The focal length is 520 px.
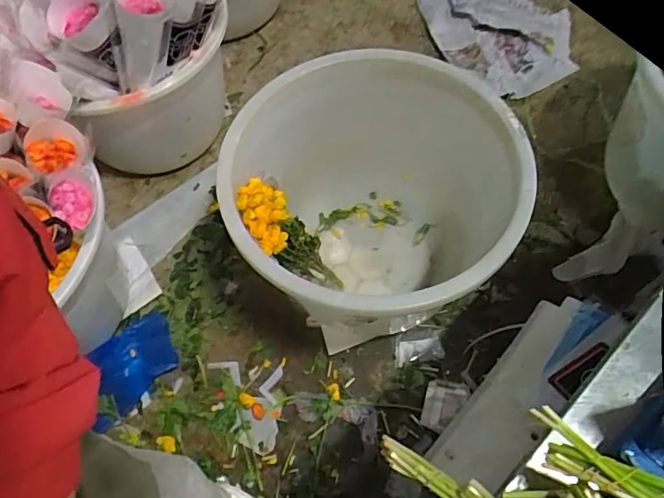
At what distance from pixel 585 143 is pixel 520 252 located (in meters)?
0.416

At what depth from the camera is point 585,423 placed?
1.461 feet

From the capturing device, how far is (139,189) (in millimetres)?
1452

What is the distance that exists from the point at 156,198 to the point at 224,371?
1.721 feet

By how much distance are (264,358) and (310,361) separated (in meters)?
0.113

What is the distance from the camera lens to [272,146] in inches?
50.31

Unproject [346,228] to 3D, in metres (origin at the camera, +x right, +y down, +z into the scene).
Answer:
(0.039, -0.055, 1.393)

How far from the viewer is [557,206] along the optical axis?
143.8 centimetres

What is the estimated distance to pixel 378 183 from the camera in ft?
4.527

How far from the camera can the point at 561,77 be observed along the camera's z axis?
5.475 feet

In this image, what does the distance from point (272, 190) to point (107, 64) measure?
46.2cm

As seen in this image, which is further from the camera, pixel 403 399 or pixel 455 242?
pixel 455 242

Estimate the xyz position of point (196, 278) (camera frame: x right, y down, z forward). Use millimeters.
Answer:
(-355, 77, 1355)

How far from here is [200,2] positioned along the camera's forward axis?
1043 mm

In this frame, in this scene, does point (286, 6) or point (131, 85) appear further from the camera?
point (286, 6)

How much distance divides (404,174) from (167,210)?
65.1 centimetres

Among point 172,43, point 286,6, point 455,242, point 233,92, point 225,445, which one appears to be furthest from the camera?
point 286,6

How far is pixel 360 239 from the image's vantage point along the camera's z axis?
4.564ft

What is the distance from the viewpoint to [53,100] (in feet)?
3.318

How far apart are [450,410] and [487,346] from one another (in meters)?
0.172

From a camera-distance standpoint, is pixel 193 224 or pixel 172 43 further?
pixel 193 224

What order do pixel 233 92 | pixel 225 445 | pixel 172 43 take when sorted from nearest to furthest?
1. pixel 172 43
2. pixel 225 445
3. pixel 233 92

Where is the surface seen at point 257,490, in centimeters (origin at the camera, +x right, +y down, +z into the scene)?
(-16.2, 52.4, 112.0)
